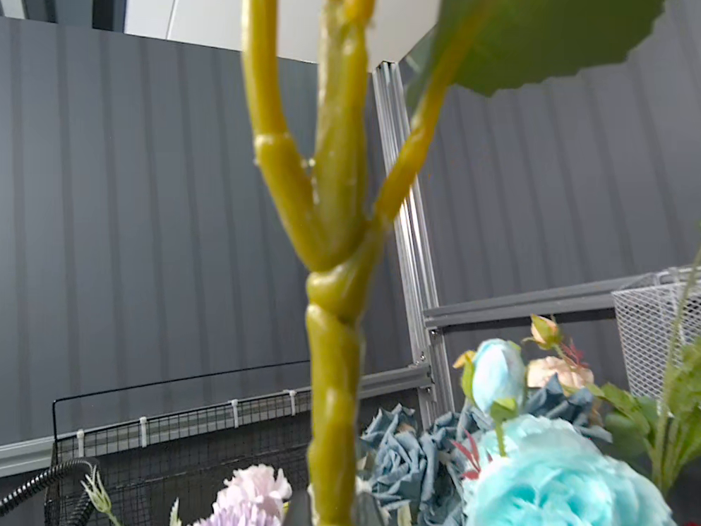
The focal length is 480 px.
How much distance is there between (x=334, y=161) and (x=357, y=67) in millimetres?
12

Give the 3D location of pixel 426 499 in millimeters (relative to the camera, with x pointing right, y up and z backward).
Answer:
(50, -148, -326)

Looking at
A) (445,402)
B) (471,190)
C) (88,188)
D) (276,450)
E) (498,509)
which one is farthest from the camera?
(445,402)

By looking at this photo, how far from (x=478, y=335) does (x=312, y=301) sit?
759mm

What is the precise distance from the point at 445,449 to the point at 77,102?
25.66 inches

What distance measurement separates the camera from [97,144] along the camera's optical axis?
669 mm

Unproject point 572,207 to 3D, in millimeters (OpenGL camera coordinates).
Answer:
(289, 69, -630)

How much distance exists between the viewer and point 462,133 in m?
0.80

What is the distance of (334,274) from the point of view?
69mm

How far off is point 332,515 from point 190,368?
0.66 m

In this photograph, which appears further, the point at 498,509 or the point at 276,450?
the point at 276,450

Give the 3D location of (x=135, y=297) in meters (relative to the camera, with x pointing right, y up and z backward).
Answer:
(-0.304, -0.045, -0.665)

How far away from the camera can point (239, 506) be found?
0.22 metres

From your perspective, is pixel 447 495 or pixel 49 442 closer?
pixel 447 495

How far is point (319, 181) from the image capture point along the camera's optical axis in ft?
0.22

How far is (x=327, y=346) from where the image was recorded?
2.79 inches

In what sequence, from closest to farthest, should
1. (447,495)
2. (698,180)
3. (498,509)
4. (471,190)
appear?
(498,509)
(447,495)
(698,180)
(471,190)

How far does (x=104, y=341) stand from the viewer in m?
0.64

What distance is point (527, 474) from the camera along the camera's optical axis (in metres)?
0.19

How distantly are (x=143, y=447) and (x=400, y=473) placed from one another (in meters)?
0.44

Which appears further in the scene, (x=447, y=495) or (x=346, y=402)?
(x=447, y=495)

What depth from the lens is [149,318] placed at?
0.67 meters

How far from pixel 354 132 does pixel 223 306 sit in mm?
691
